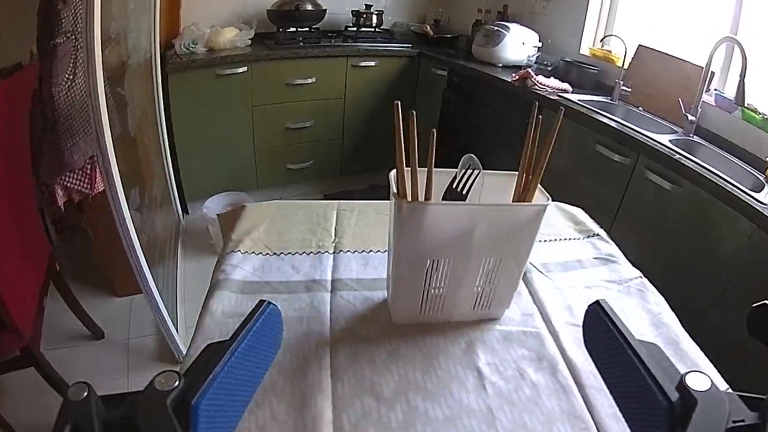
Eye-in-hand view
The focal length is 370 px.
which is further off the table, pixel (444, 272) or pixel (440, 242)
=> Pixel (440, 242) is higher.
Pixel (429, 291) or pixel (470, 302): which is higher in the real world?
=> It's pixel (429, 291).
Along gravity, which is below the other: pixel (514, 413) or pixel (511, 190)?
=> It's pixel (514, 413).
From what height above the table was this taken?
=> The camera is at 30.7 centimetres.
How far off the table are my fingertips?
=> The drop is 21.2 centimetres.
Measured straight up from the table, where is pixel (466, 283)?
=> It's 6.3 centimetres up.
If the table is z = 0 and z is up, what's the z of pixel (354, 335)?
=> It's 0.0 centimetres up.
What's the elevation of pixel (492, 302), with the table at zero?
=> It's 3.2 centimetres up.
